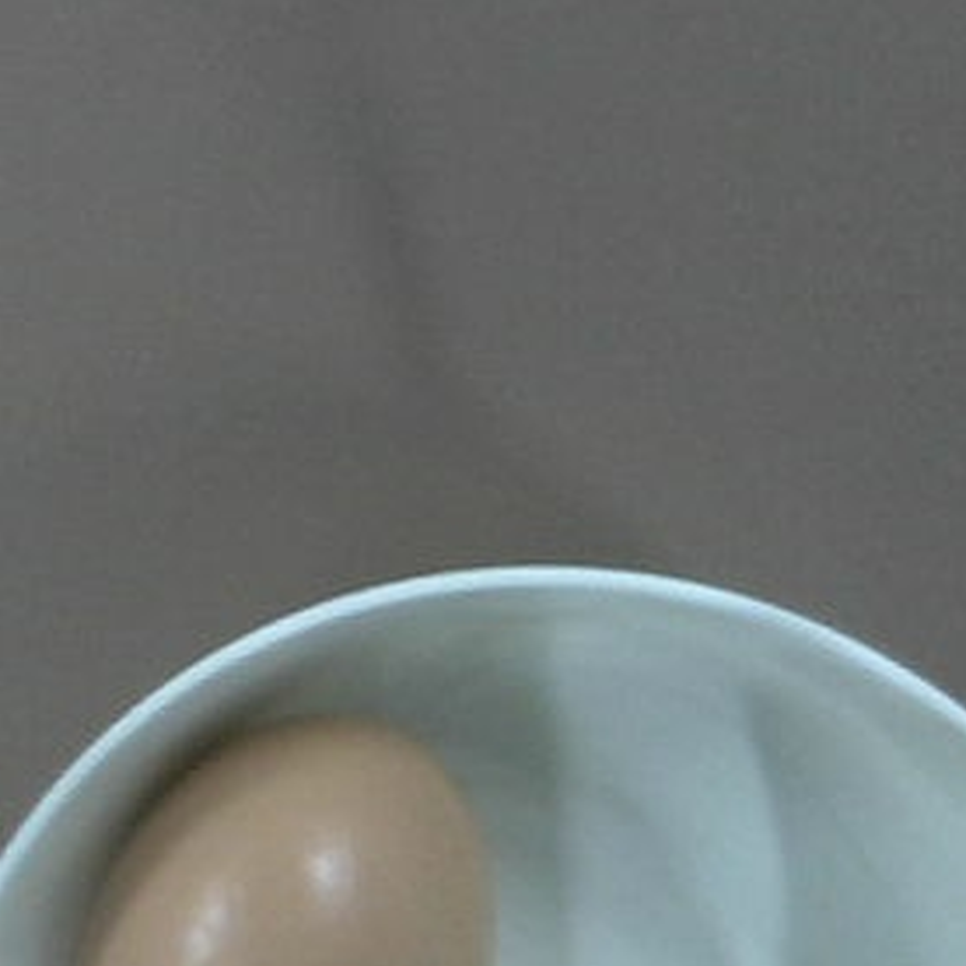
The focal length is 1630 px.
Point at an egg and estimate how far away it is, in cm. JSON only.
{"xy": [288, 939], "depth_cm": 16.4}
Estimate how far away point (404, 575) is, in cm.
19.7
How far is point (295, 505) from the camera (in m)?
0.20
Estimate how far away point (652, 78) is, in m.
0.20
